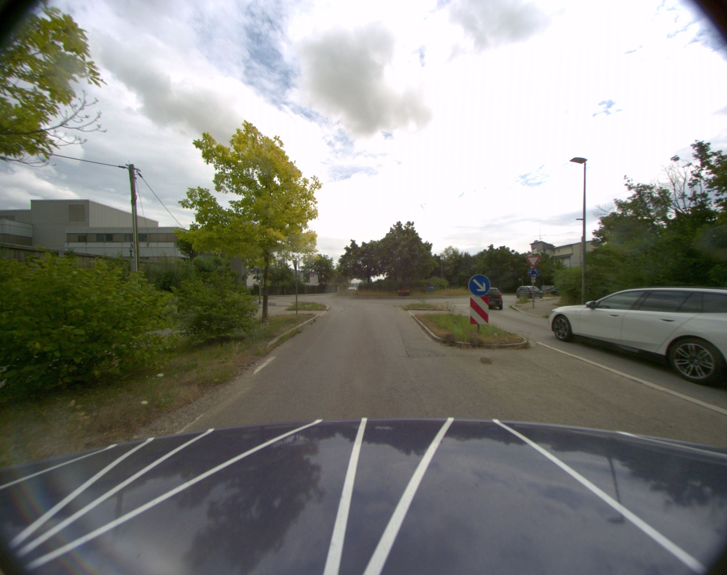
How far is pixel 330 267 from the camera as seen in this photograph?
55.8 metres

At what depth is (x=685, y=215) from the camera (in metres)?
8.96

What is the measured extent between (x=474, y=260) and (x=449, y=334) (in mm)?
54084

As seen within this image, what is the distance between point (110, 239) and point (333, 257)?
43.0 metres

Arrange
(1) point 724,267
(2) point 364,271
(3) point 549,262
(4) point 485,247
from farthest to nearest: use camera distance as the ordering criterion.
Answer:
1. (4) point 485,247
2. (3) point 549,262
3. (2) point 364,271
4. (1) point 724,267

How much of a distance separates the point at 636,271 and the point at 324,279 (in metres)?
51.2

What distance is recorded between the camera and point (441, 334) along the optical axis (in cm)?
747

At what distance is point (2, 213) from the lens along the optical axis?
57.9 metres

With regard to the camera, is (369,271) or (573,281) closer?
(573,281)

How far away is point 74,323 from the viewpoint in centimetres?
385

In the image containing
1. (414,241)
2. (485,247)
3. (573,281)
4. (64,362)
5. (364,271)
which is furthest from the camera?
(485,247)

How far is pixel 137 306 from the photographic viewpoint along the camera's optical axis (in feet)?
13.9

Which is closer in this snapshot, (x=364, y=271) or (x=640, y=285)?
(x=640, y=285)

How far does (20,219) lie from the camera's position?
2282 inches

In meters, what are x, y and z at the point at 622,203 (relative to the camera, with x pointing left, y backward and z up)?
(-12.37, -12.27, 4.15)

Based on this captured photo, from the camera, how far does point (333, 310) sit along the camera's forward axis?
56.6 feet

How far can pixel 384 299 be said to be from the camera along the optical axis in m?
28.0

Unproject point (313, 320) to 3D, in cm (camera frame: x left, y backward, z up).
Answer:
(237, -1183, -139)

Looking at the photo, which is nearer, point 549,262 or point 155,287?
point 155,287

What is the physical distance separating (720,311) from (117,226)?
81.3 meters

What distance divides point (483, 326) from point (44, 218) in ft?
272

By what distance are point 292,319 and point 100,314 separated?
24.9 ft

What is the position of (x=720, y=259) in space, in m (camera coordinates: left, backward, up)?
(-11.05, -7.92, 0.95)
